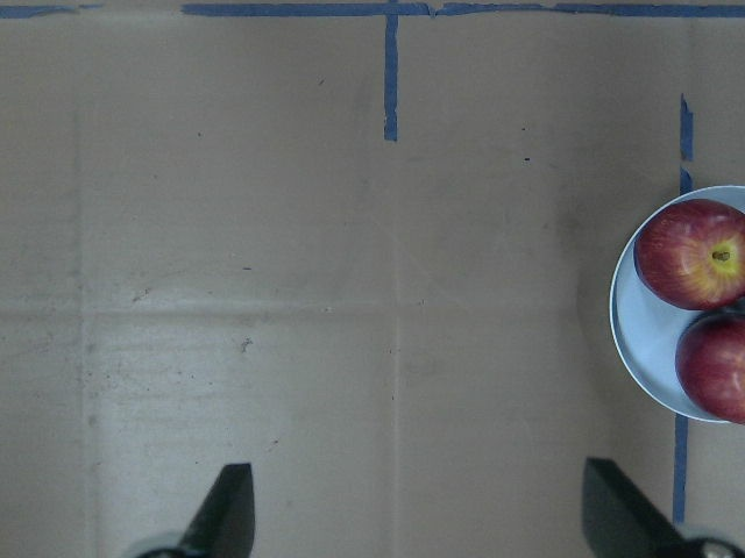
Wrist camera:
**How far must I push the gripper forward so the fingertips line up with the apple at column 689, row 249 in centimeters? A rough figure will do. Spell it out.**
twenty centimetres

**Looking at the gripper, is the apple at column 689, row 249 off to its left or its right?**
right

